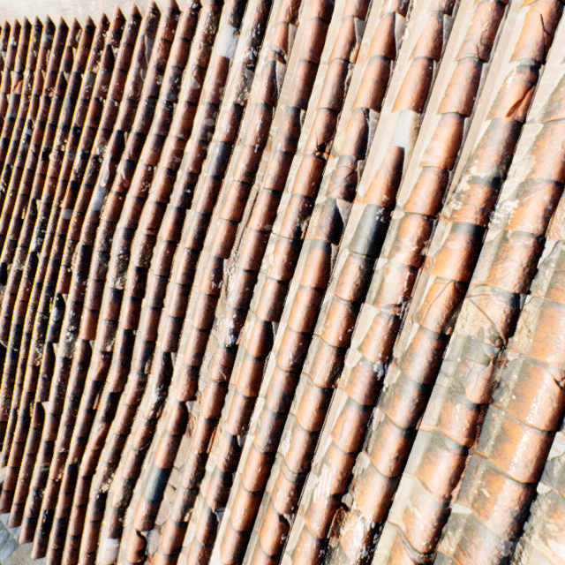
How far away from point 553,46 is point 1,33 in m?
4.52

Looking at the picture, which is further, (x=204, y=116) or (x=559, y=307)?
(x=204, y=116)

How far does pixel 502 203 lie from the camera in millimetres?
1120

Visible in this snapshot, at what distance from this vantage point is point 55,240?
2.24 meters

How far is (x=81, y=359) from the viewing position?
2057mm

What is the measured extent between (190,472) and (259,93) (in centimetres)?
217

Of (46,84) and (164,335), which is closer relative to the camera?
(164,335)

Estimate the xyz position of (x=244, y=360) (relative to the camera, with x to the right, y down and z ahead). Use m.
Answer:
(-0.21, 0.43, 1.56)

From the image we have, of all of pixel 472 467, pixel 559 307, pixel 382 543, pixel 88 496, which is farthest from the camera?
pixel 88 496

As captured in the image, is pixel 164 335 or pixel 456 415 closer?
pixel 456 415

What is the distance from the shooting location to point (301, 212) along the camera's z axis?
1.43 metres

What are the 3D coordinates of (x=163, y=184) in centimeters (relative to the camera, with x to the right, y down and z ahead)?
(-76, -62, 180)

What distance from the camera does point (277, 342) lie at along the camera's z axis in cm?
149

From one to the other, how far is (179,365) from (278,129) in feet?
4.89

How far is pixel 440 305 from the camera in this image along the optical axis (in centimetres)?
115

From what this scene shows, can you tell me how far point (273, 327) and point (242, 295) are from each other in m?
0.25

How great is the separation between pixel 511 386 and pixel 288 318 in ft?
3.12

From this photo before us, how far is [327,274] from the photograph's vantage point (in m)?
1.37

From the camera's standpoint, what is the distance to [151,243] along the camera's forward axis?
6.11 ft

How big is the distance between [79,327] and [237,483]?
5.32 ft

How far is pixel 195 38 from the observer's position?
1811mm

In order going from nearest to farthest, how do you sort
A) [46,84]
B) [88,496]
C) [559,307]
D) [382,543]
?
[559,307]
[382,543]
[88,496]
[46,84]

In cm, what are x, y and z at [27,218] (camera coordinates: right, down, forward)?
(-220, -55, 245)
